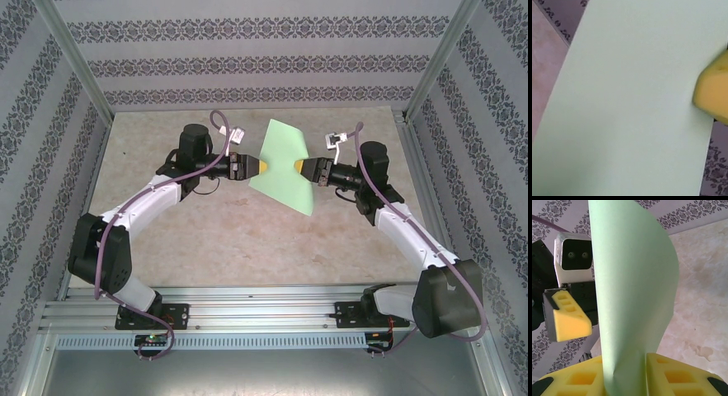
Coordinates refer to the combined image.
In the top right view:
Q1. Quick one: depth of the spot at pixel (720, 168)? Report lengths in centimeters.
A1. 81.4 cm

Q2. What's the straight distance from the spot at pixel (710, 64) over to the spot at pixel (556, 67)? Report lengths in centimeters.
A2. 45.7 cm

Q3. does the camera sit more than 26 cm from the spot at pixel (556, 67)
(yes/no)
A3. yes

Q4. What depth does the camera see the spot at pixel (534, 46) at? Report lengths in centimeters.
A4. 54.6 cm

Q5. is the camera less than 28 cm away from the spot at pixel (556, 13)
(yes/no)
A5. no

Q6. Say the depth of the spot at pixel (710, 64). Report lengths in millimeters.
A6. 149 mm

